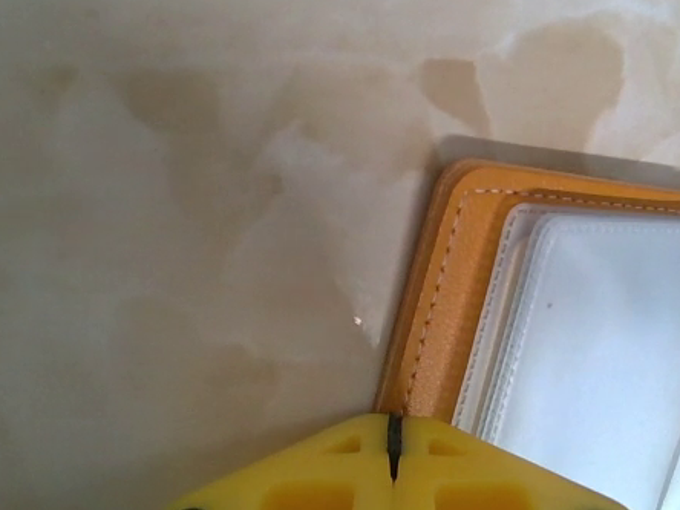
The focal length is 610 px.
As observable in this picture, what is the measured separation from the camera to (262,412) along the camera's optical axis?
8.5 centimetres

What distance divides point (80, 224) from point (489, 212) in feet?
0.171

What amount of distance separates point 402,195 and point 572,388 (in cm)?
5.0

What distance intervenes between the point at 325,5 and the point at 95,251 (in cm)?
3.7

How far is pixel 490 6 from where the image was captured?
0.078 metres

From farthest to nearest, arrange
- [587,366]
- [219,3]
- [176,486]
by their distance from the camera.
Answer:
[587,366], [176,486], [219,3]

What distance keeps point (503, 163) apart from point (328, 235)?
3.0 centimetres

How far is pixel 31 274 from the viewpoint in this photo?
0.213ft

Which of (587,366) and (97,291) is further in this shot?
(587,366)

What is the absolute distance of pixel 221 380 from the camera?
80 mm

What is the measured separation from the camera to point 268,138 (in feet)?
0.233

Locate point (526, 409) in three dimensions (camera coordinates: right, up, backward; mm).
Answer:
(31, -26, -100)

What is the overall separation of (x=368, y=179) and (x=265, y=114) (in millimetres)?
17

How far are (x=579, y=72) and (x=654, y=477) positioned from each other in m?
0.093

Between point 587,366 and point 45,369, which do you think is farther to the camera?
point 587,366

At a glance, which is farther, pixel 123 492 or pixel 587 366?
pixel 587 366

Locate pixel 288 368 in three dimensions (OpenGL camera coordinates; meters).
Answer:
(-0.007, -0.015, -0.084)

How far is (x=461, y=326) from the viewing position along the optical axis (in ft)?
0.294

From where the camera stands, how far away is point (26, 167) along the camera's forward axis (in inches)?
2.40

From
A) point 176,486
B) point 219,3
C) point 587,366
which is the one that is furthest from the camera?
point 587,366

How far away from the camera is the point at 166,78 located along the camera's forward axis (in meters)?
0.063

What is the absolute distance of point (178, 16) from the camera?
6.2 cm

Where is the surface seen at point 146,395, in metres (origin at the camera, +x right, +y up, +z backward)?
(-0.023, -0.017, -0.076)
